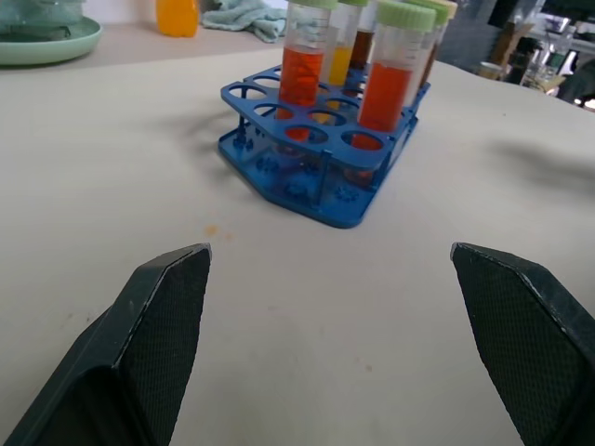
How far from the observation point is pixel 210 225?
0.684 feet

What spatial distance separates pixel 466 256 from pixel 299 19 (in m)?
0.201

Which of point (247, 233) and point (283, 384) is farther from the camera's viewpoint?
point (247, 233)

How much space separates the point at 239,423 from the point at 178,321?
0.061 meters

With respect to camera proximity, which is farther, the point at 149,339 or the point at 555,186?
the point at 555,186

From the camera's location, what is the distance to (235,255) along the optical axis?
0.191 metres

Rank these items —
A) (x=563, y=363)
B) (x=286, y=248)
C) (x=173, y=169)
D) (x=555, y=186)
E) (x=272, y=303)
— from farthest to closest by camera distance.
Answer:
(x=555, y=186)
(x=173, y=169)
(x=286, y=248)
(x=272, y=303)
(x=563, y=363)

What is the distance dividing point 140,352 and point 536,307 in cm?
7.2

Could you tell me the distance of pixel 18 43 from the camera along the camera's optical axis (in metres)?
0.343

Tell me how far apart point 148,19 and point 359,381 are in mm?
663

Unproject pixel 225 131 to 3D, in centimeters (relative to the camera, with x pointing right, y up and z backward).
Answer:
(-6.2, 7.7, -31.2)

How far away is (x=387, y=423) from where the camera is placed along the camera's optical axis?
0.130 m

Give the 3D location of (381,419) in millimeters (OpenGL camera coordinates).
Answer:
(30, -71, -131)

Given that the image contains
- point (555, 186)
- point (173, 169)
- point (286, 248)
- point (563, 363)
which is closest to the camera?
point (563, 363)

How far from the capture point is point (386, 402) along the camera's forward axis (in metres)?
0.136

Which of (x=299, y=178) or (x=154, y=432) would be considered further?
(x=299, y=178)

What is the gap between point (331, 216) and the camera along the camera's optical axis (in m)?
0.227

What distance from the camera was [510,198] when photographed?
0.298 metres

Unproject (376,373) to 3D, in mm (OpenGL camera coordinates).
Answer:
(31, -61, -146)

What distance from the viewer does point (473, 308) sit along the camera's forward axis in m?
0.092

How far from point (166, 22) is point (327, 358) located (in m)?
0.572

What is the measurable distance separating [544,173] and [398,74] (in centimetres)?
22.2

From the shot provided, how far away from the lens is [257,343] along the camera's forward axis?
0.148 m
